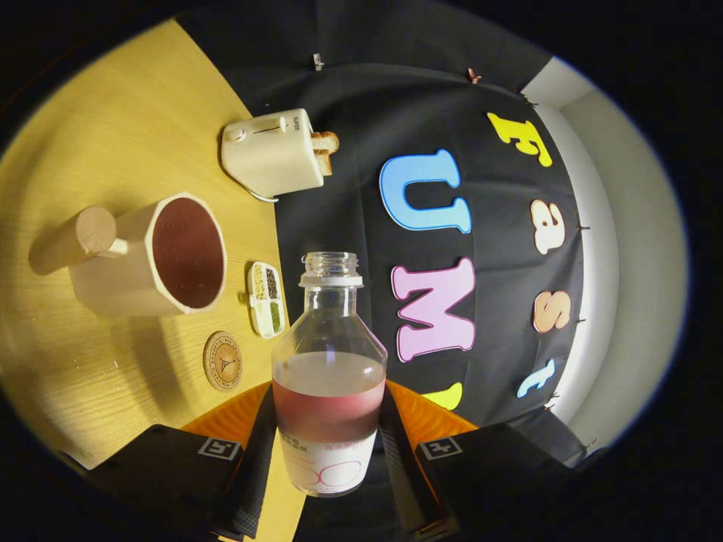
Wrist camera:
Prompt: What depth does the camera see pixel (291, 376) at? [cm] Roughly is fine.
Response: Roughly 10 centimetres from the viewpoint.

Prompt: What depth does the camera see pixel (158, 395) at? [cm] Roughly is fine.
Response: Roughly 13 centimetres from the viewpoint.

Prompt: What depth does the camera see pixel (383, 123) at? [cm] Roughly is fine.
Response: Roughly 74 centimetres from the viewpoint.

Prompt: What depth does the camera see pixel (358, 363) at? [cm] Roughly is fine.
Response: Roughly 10 centimetres from the viewpoint.

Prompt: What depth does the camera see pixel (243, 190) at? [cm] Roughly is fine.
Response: Roughly 44 centimetres from the viewpoint.

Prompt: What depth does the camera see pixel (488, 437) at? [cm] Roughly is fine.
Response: Roughly 6 centimetres from the viewpoint.

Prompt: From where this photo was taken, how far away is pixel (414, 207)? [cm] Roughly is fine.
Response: Around 76 centimetres.

